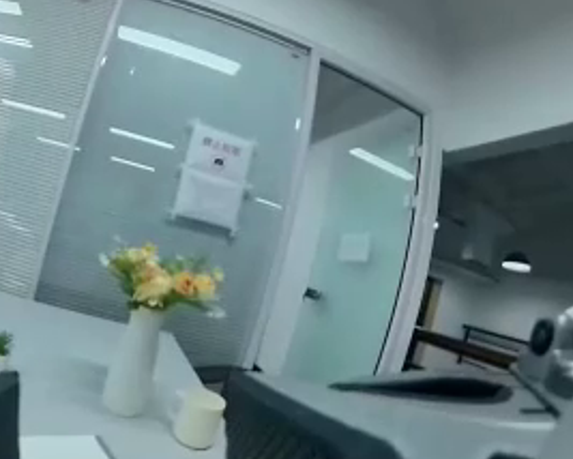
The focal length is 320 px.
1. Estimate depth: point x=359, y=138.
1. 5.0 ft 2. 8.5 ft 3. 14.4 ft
2
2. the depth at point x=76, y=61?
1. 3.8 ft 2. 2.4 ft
1
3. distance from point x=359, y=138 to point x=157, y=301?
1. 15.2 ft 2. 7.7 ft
2
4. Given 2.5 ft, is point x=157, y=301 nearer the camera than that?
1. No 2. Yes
2
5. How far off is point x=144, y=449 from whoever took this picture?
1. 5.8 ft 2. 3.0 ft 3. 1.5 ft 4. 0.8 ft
3
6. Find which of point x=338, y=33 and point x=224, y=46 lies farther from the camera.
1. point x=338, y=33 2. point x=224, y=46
1
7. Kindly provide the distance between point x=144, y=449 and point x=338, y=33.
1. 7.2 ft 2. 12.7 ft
1
